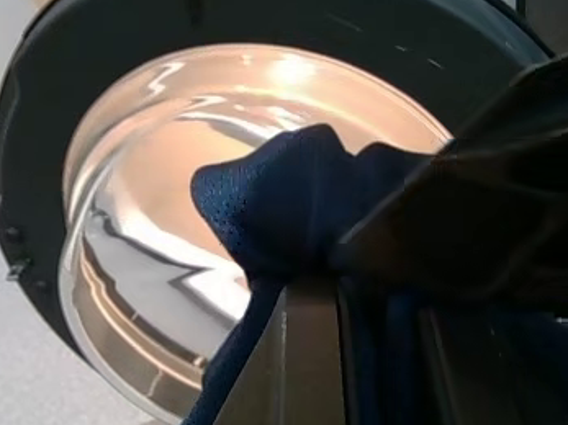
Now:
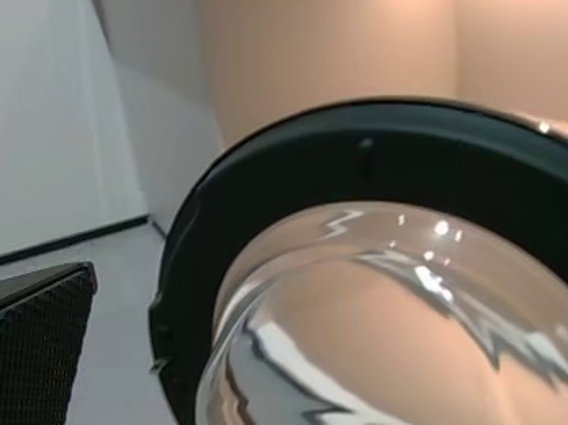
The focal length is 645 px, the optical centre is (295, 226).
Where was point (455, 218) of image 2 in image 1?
[301, 51]
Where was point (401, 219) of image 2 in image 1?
[247, 60]
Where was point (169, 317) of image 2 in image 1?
[15, 220]
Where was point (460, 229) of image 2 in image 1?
[310, 63]
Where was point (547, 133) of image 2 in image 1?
out of view
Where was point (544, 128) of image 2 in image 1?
out of view
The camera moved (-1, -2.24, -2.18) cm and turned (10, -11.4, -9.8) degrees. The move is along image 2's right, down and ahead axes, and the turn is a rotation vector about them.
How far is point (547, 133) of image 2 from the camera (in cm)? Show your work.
Same point in image 1: out of view, so can't triangulate
Depth by eye ≈ 34.6 cm
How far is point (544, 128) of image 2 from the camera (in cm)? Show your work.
Same point in image 1: out of view, so can't triangulate
Depth by eye ≈ 34.8 cm
